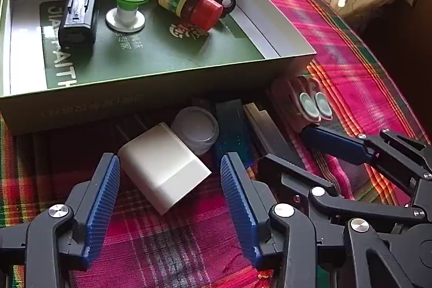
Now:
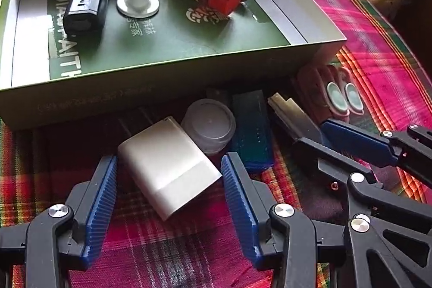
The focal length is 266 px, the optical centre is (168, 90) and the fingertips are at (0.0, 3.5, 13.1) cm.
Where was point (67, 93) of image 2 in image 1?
[70, 100]
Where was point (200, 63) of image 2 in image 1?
[186, 75]
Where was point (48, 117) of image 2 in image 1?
[51, 123]
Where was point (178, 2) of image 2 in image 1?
[162, 18]
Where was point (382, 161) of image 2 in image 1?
[358, 160]
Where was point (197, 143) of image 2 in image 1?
[188, 145]
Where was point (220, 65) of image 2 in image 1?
[203, 77]
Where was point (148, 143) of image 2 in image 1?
[145, 146]
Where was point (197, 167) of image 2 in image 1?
[189, 166]
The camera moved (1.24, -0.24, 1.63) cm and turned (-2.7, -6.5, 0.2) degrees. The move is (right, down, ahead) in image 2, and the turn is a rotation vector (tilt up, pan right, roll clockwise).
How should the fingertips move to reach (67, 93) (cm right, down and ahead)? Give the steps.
Match in image 1: (70, 100)
Lens distortion: small
With the camera's turn undone = (70, 100) rotated by (2.7, 6.5, -0.2) degrees = (103, 88)
Disparity in x = 103 - 67 = 36 px
Pixels from centre = 103 - 168 = -65 px
Depth = (focal length · move right - pixels from centre · move ahead) / disparity = (266 · 1.24 - (-65) · 1.63) / 36 = (329.84 - (-105.95)) / 36 = 435.79 / 36 = 12.1 cm
Right of the camera ≈ -4.8 cm
Down from the camera ≈ 0.1 cm
Offset = (right, down, depth) - fingertips = (-4.8, 0.1, 12.1) - (0.0, 3.5, 13.1) = (-4.8, -3.4, -1.0) cm
Between the fingers? no
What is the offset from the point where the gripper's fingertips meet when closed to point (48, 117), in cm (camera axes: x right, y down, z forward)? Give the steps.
Match in image 1: (51, 123)
Lens distortion: significant, but it mostly cancels in the depth
With the camera's turn undone = (51, 123) rotated by (2.7, 6.5, -0.2) degrees = (86, 110)
Disparity in x = 86 - 48 = 38 px
Pixels from centre = 86 - 168 = -82 px
Depth = (focal length · move right - pixels from centre · move ahead) / disparity = (266 · 1.24 - (-82) · 1.63) / 38 = (329.84 - (-133.66)) / 38 = 463.5 / 38 = 12.2 cm
Right of the camera ≈ -5.9 cm
Down from the camera ≈ 1.3 cm
Offset = (right, down, depth) - fingertips = (-5.9, 1.3, 12.2) - (0.0, 3.5, 13.1) = (-5.9, -2.2, -0.9) cm
Between the fingers? no
